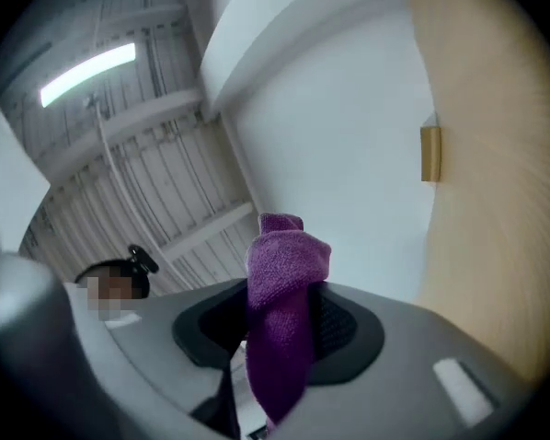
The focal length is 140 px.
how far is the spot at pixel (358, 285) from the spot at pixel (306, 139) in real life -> roughly 1.586 m
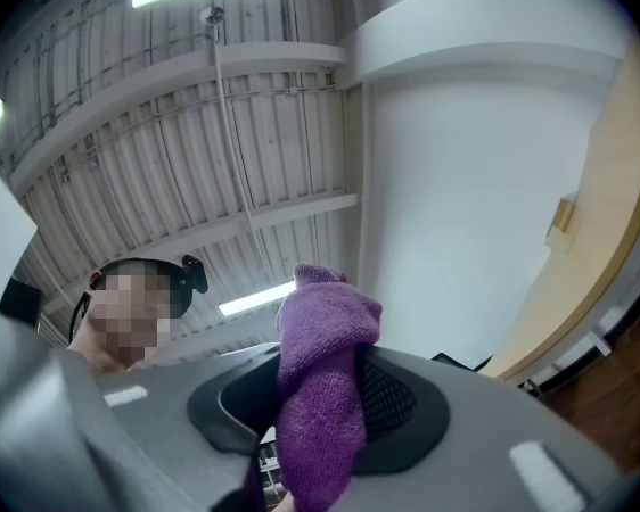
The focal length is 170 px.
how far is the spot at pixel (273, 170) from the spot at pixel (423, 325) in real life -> roughly 2.498 m
